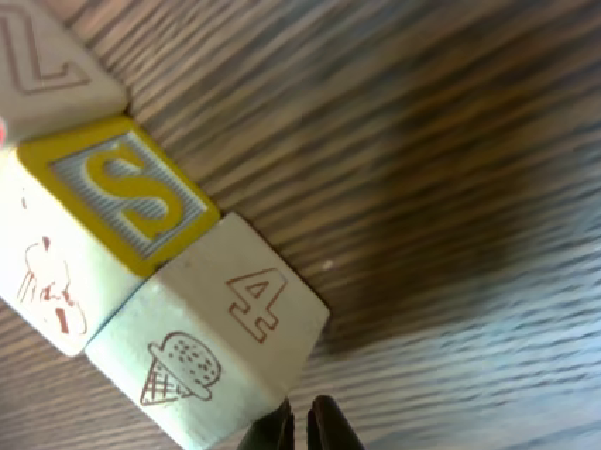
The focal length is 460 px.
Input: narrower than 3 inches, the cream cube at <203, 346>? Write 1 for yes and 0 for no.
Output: 1
